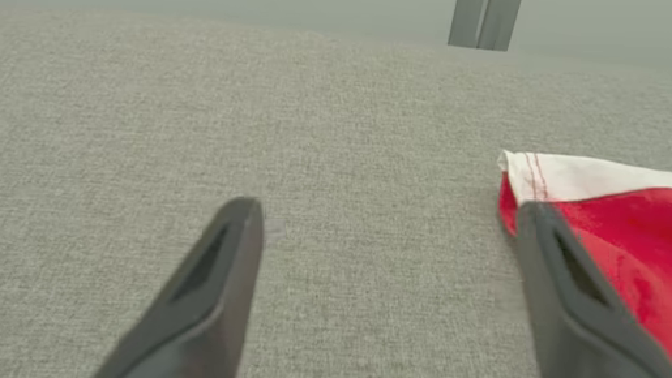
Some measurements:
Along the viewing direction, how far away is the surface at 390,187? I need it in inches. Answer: 11 inches
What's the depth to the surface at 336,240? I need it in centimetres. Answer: 26 centimetres
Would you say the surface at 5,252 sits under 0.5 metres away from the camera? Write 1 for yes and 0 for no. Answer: 1
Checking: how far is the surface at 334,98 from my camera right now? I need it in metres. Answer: 0.35 metres
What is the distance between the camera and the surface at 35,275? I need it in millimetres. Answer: 229 millimetres
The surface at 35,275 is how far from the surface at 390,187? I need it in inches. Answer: 6 inches
